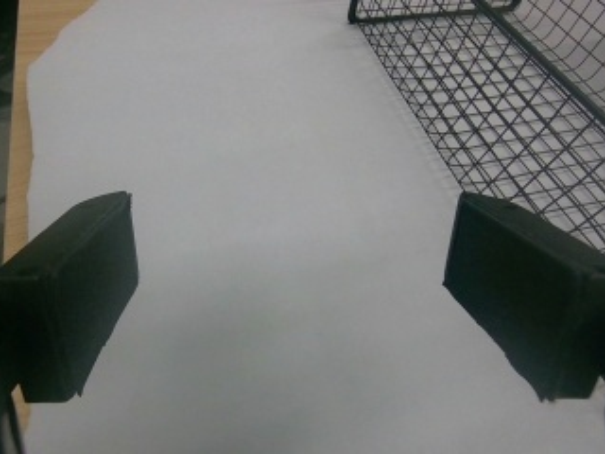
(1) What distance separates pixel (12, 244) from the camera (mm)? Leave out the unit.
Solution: 180
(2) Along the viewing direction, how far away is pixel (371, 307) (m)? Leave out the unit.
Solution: 0.18
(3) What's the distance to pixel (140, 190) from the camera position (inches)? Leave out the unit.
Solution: 8
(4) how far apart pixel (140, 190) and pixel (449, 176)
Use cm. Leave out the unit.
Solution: 17
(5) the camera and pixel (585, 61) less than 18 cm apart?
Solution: Nope
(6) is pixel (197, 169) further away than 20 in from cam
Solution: Nope
